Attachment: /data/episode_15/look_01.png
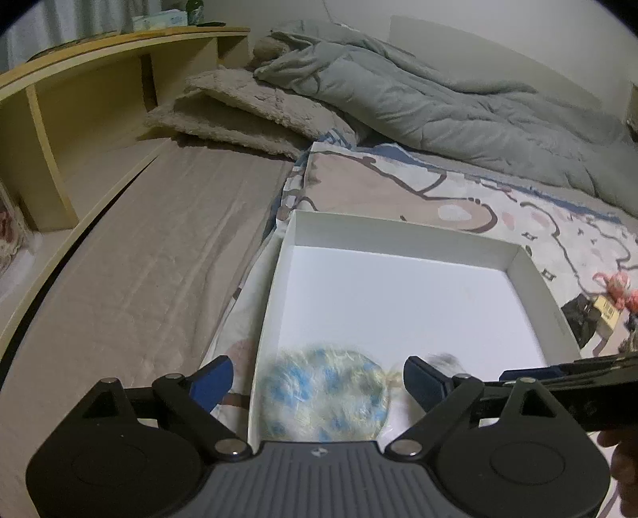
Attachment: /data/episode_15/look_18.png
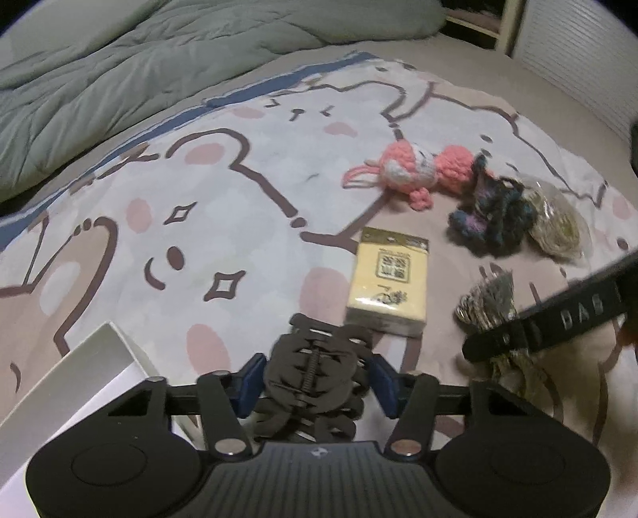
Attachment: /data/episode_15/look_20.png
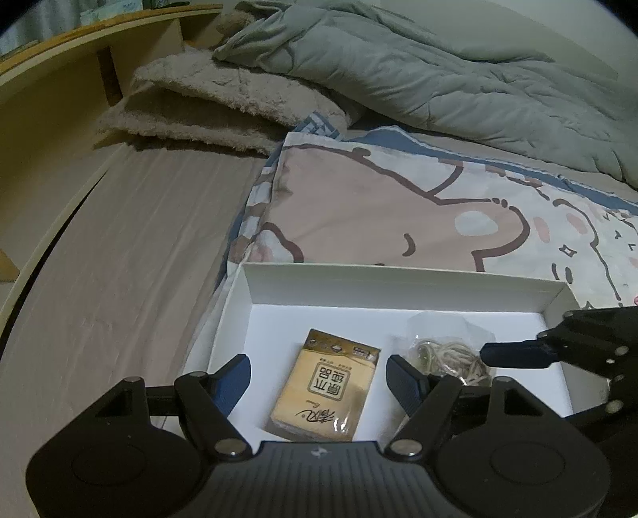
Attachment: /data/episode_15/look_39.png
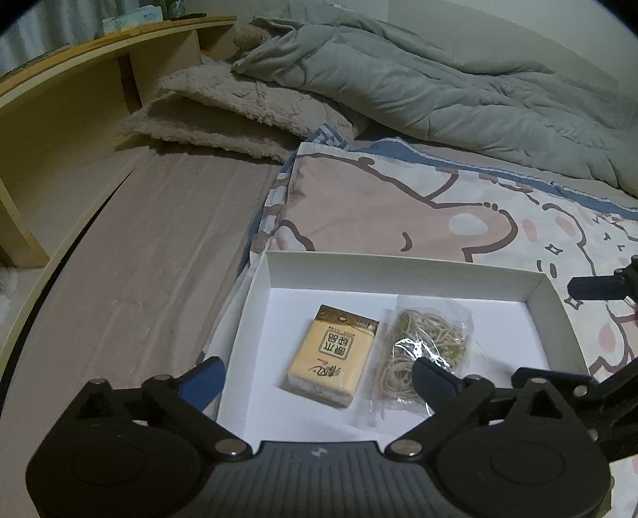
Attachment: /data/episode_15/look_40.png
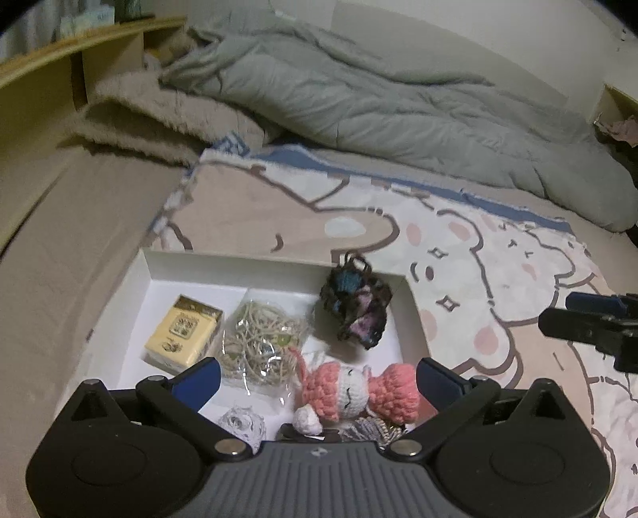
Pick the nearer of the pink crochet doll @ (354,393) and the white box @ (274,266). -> the pink crochet doll
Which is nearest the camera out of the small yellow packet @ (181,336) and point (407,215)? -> the small yellow packet @ (181,336)
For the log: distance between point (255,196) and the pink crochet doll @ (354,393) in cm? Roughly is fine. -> 35 cm
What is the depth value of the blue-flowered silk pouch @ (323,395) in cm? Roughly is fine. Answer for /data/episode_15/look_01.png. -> 20 cm
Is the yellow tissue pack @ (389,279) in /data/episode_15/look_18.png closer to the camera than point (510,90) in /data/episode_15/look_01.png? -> yes
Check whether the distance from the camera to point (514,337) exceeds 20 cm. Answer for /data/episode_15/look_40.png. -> yes
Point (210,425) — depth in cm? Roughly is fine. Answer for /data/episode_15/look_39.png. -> 7 cm
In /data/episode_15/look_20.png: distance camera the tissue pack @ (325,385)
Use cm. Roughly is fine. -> 19 cm
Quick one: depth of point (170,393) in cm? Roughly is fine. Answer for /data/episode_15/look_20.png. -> 9 cm
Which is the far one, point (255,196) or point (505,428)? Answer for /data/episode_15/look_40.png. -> point (255,196)
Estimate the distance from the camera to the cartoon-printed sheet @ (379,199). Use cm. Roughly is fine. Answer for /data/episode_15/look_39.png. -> 41 cm
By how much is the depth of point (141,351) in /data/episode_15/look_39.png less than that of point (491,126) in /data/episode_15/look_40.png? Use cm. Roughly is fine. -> 43 cm
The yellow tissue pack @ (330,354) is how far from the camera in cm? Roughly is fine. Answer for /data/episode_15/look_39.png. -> 23 cm
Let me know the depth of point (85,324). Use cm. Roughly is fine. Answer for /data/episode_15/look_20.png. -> 25 cm
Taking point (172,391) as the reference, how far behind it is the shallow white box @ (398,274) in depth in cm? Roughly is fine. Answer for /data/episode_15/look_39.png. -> 20 cm
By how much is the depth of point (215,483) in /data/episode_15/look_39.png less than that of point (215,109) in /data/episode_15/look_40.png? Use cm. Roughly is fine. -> 45 cm
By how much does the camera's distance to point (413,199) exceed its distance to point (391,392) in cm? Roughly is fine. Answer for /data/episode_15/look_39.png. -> 19 cm
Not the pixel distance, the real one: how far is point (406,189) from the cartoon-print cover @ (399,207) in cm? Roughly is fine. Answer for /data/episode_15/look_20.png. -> 4 cm
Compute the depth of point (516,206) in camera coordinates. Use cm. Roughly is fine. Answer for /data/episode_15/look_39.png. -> 40 cm
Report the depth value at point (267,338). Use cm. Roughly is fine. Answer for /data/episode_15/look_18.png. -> 20 cm
